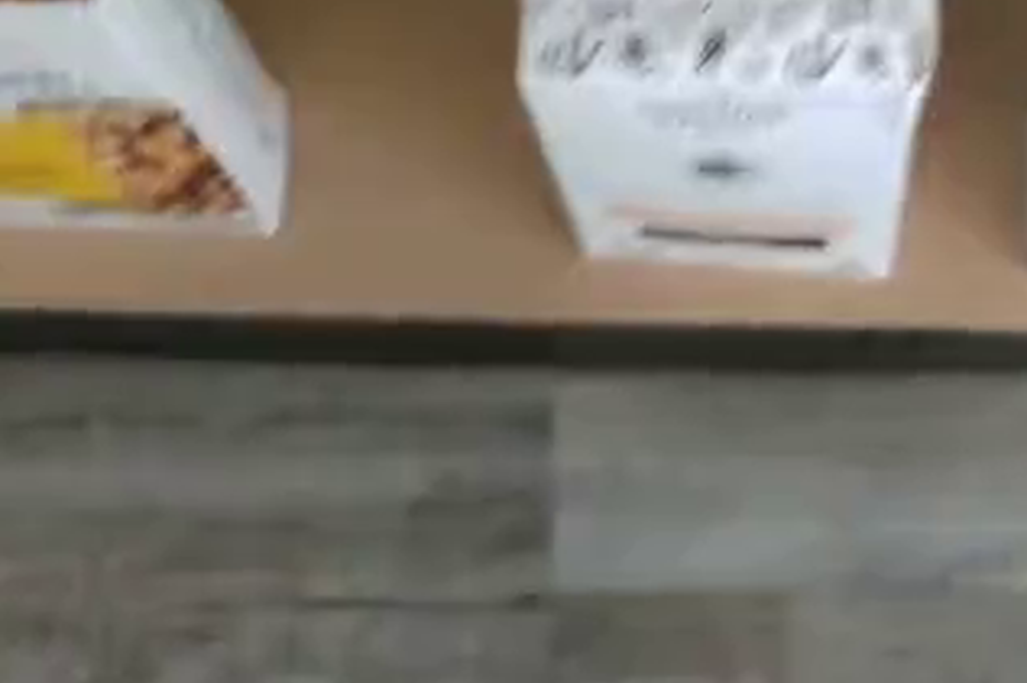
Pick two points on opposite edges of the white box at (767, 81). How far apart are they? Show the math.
True size ≈ 12.3 cm
Edges: (518, 71), (926, 89)
Size in the image = √((926 - 518)² + (89 - 71)²) = 408 px
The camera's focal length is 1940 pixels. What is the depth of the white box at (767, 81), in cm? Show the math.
Distance = focal length · true size / size in the image = 1940 · 12.3 / 408 = 58.5 cm
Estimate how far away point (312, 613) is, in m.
0.830
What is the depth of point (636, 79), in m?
0.589
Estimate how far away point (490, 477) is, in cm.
83.4
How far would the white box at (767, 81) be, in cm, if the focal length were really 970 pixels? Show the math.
Distance = focal length · true size / size in the image = 970 · 12.3 / 408 = 29.2 cm
